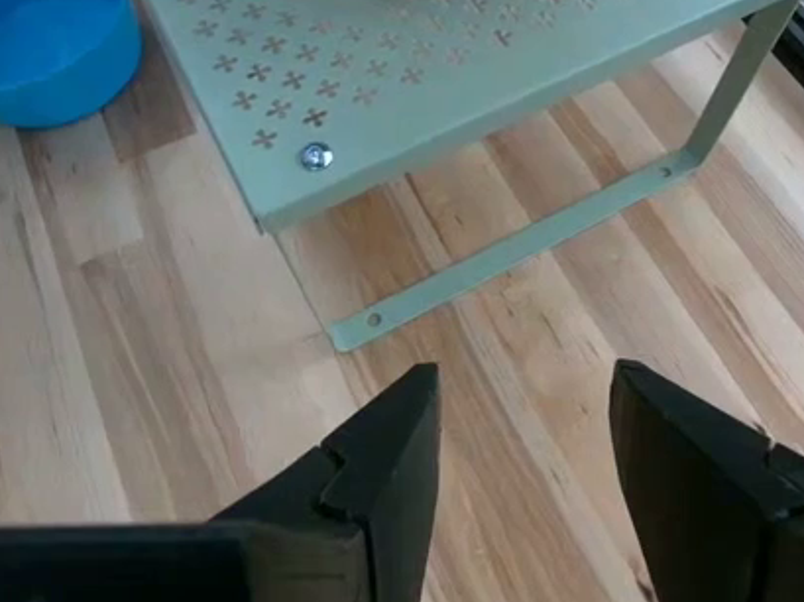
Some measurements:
What's the fingertip-to-target distance if the target is the blue mini bowl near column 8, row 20?
a) 417 millimetres b) 228 millimetres

a

